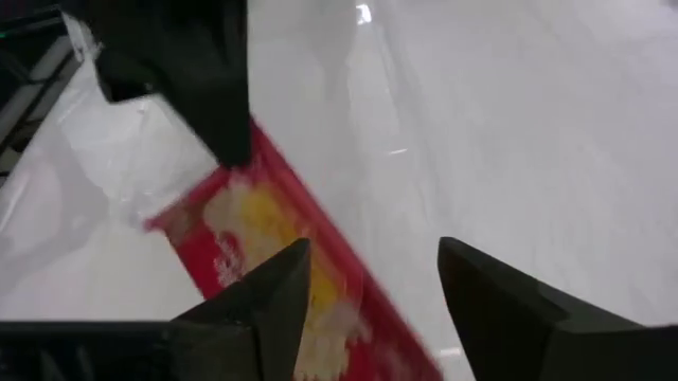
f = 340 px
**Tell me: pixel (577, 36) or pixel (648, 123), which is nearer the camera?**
Pixel (577, 36) and pixel (648, 123) differ in depth, and the closer of them is pixel (648, 123).

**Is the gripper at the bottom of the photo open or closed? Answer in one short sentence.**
The gripper is open.

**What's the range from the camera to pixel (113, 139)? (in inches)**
Pixel (113, 139) appears at a camera distance of 14.6 inches.

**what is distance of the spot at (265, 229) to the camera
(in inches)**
In this image, the depth of the spot at (265, 229) is roughly 6.3 inches.

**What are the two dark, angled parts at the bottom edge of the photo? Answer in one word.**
Gripper

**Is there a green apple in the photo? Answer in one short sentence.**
No, there is no green apple in the photo.

